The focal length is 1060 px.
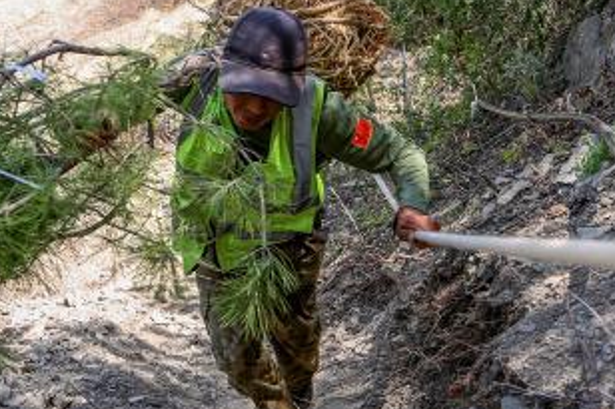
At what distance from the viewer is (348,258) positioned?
557cm

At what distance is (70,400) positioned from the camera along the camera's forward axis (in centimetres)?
436

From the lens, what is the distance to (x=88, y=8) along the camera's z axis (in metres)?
12.1

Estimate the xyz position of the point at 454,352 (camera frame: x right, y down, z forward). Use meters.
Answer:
(0.55, 0.56, 3.98)

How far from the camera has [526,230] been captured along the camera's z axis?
419cm

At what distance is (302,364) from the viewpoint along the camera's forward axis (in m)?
3.97

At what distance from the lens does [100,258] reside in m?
6.45

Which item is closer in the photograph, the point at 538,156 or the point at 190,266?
the point at 190,266

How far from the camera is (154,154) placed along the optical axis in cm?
296

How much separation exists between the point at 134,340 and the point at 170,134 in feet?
5.98

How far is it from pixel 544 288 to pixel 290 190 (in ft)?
3.38

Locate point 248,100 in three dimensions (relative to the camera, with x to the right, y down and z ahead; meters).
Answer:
(-0.17, -0.30, 3.09)

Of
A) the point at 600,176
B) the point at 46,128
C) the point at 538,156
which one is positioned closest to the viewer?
the point at 46,128

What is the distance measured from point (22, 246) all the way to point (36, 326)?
2.72 meters

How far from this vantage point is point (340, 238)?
589cm

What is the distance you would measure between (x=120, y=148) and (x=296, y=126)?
541 millimetres

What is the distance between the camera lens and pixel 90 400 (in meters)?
4.36

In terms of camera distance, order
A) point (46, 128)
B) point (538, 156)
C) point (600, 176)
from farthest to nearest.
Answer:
1. point (538, 156)
2. point (600, 176)
3. point (46, 128)

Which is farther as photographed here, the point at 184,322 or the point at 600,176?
the point at 184,322

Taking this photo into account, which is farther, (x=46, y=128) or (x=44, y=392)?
(x=44, y=392)

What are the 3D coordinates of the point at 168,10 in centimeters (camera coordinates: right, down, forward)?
(-151, -209, 1145)

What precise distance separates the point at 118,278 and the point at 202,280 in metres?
2.80

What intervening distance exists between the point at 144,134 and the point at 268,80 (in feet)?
1.58
